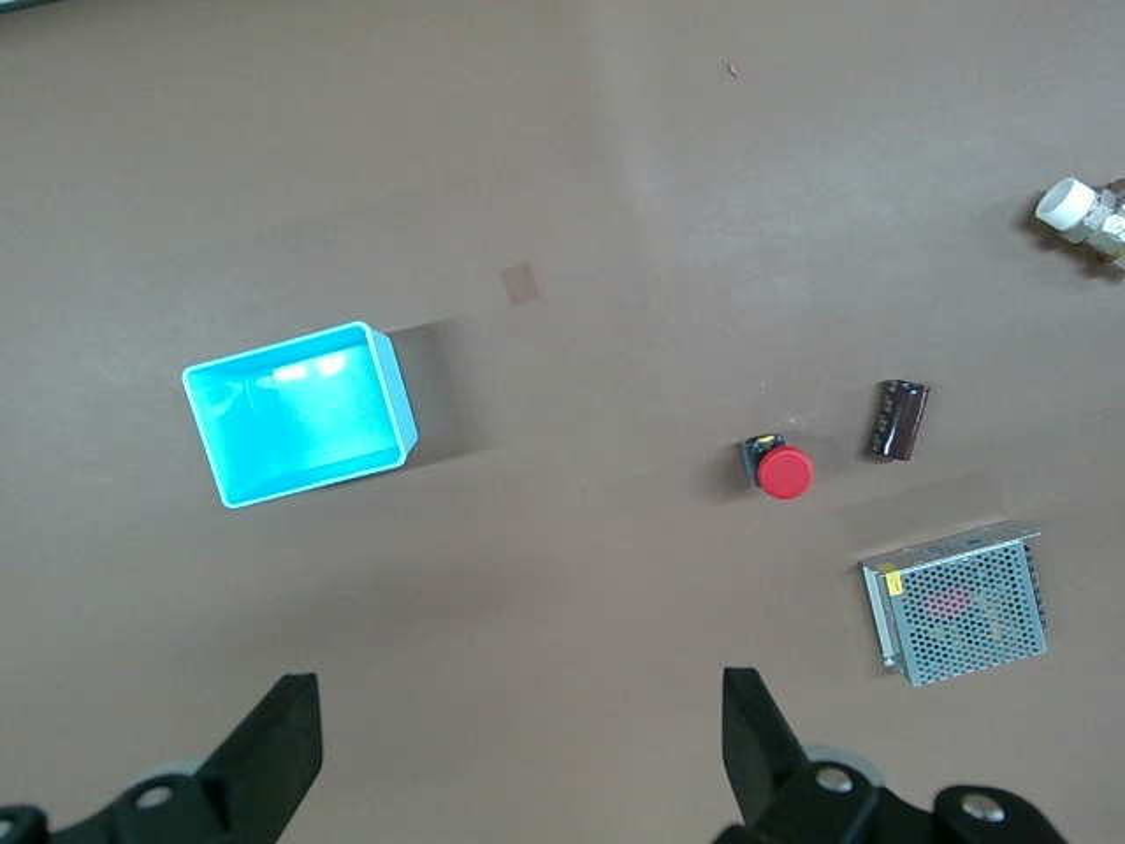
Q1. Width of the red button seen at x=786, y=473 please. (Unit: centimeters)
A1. 3.9 centimetres

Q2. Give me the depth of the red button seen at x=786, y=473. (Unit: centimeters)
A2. 48.8 centimetres

